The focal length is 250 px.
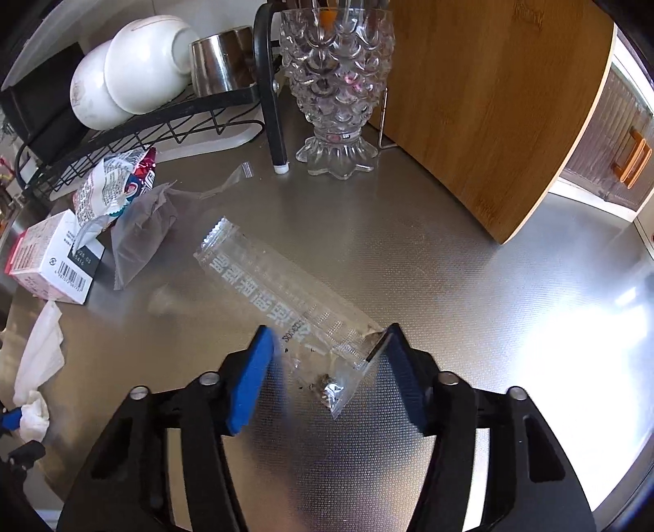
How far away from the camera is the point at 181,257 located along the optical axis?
153mm

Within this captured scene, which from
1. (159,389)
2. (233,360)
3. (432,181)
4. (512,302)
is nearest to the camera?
(233,360)

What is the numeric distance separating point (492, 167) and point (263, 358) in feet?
0.568

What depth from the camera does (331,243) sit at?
156mm

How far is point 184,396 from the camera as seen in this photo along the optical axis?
6.5cm

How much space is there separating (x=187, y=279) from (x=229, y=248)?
0.035 m

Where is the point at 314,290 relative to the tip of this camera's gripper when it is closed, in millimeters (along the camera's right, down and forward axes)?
(-7, -24, 11)

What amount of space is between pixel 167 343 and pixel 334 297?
104 mm

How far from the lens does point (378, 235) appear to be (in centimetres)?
15.8

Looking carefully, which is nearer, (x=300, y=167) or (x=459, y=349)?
(x=459, y=349)

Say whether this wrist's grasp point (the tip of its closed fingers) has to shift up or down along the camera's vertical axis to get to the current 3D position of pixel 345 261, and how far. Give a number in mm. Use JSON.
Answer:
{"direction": "up", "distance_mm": 41}

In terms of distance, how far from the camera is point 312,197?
17.6 centimetres

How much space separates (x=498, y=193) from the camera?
0.437 feet

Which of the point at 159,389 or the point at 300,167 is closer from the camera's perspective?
the point at 159,389

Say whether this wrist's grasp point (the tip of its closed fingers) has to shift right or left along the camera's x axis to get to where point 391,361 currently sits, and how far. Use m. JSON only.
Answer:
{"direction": "right", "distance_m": 0.030}

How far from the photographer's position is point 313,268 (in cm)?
14.7

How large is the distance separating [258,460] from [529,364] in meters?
0.164

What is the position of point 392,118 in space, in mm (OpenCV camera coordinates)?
(60, -135, 192)

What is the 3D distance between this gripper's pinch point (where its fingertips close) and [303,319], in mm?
16

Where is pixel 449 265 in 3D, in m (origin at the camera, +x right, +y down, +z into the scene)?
(0.078, -0.002, 0.146)

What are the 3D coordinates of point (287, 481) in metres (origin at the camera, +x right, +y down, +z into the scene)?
(-0.019, 0.103, 0.088)

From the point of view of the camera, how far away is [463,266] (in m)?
0.146

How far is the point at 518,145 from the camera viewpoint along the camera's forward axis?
100 mm

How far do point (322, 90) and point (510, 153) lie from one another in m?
0.122

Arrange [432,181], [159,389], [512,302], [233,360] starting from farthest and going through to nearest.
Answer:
[432,181] → [512,302] → [159,389] → [233,360]

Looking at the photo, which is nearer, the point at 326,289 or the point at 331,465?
the point at 331,465

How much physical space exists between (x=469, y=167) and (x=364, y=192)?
8.1cm
